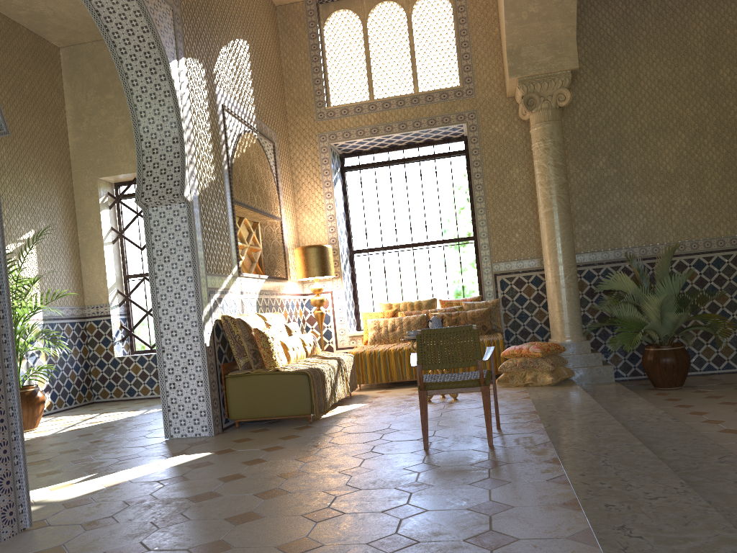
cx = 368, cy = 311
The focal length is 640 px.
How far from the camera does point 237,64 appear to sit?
10722 mm

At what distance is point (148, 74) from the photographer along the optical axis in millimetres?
8220

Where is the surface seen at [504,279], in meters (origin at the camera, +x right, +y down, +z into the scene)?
(2.69, -0.64, 12.57)

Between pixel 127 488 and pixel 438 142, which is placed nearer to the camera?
pixel 127 488

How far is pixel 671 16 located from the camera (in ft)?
39.2

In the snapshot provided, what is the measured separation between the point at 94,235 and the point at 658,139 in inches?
467

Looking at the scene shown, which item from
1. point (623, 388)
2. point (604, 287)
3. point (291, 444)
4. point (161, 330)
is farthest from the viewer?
point (604, 287)

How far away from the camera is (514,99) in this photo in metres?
12.5

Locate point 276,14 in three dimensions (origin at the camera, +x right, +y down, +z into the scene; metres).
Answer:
(-1.93, -6.22, 13.30)

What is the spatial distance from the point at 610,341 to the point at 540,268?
220 cm

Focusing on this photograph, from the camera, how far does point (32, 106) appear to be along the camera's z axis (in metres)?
13.2

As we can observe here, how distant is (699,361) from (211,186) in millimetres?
9332

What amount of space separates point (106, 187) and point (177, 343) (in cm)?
760

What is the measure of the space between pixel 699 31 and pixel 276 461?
1115cm

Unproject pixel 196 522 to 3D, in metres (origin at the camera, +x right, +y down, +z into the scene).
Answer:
(-1.28, 1.57, 4.75)

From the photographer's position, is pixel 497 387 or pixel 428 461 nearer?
pixel 428 461

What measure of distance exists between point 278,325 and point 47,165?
7210mm

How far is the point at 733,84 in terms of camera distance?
1177 centimetres

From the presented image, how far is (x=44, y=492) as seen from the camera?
618 centimetres

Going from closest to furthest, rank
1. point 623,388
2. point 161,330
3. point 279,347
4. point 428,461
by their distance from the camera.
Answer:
point 428,461 → point 161,330 → point 279,347 → point 623,388

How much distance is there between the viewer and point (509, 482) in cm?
497

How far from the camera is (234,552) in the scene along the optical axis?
4.03 m

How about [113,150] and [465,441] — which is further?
[113,150]
